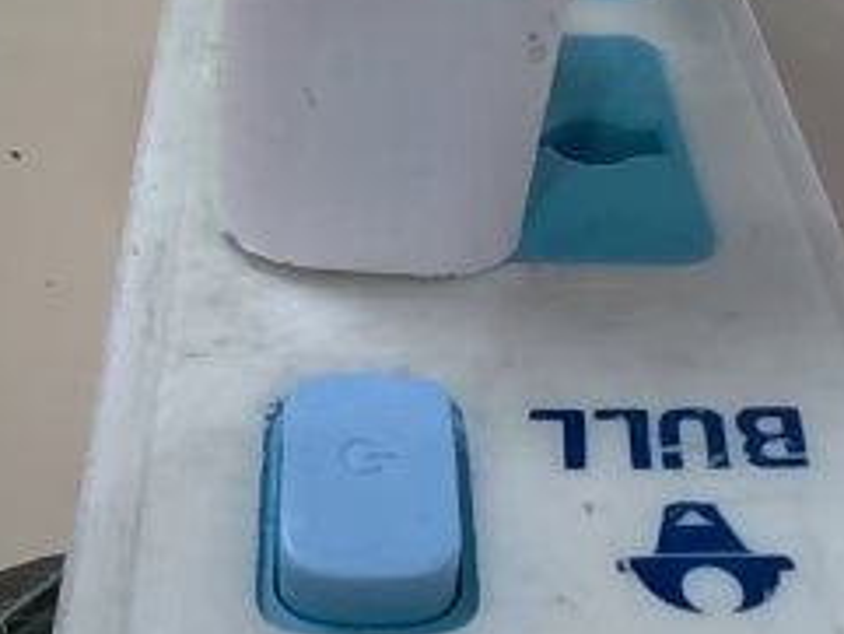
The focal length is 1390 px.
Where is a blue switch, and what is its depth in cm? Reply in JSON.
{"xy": [365, 471], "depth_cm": 7.8}
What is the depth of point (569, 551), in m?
0.080
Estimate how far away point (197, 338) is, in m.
0.090
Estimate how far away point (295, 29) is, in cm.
8.6
